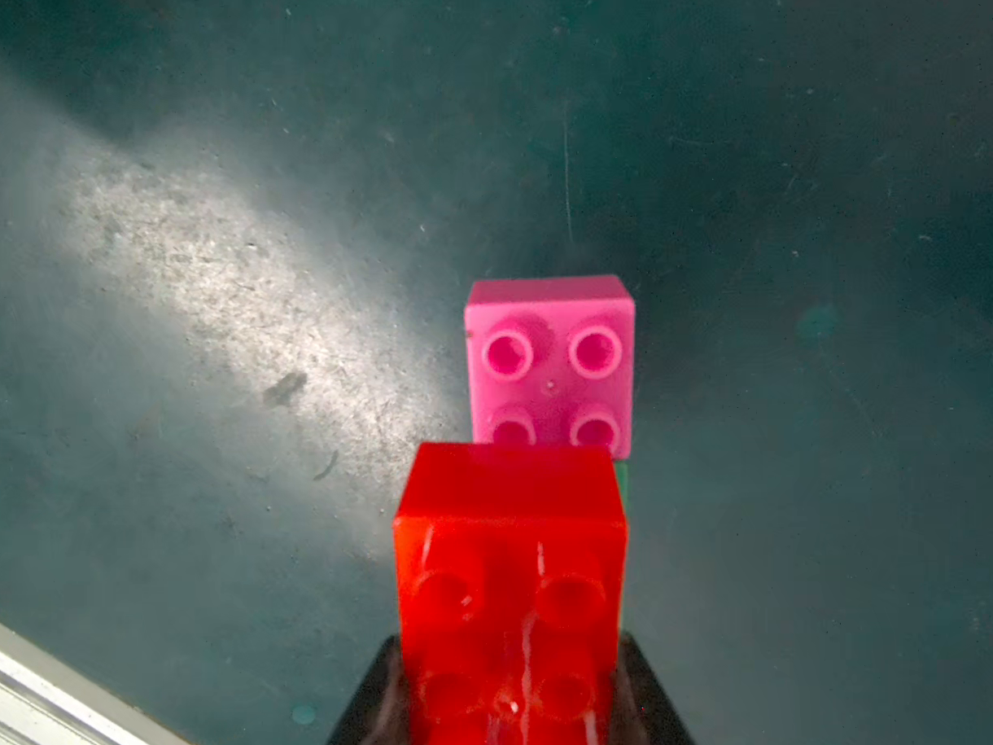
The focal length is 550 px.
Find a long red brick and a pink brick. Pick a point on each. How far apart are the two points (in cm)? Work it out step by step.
Long red brick: at (508, 522), depth ≈ 7.6 cm
Pink brick: at (548, 361), depth ≈ 10.9 cm
Gap across the image ≈ 2.3 cm
Depth gap = 10.9 − 7.6 = 3.3 cm
Distance = √(gap across the image² + depth gap²) = √(2.3² + 3.3²) = 4.0 cm
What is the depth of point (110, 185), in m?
0.198
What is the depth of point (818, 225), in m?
0.194
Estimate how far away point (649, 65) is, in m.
0.181
